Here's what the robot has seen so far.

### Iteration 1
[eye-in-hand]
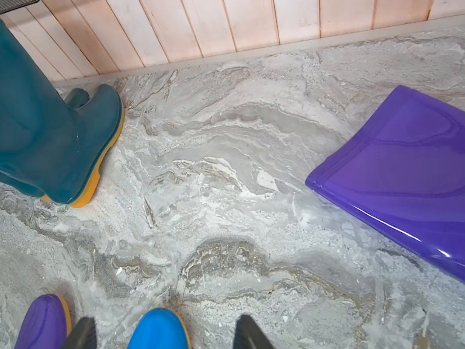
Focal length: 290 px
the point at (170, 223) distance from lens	44.0 cm.
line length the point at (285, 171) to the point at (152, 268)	22.9 cm.

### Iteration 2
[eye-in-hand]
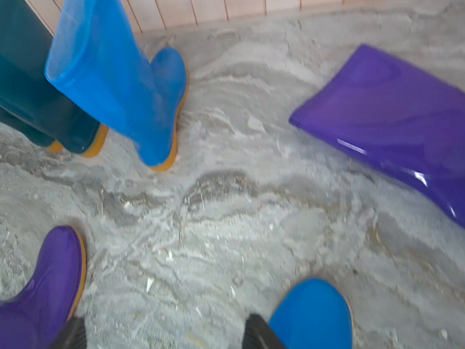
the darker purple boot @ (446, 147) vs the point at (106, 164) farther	The point at (106, 164).

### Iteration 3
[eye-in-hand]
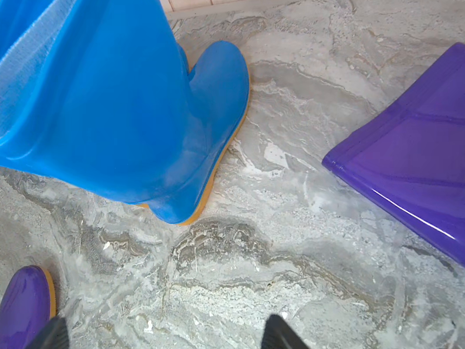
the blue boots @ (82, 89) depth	15.0 cm.
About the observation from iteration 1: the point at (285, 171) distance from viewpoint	42.8 cm.
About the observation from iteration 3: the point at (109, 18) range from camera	15.3 cm.
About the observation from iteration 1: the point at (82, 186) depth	45.7 cm.
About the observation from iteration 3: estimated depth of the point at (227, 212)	36.2 cm.
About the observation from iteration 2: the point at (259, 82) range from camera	53.7 cm.
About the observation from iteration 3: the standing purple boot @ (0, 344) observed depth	31.5 cm.
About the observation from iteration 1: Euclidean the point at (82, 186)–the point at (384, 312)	43.1 cm.
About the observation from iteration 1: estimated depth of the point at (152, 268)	41.8 cm.
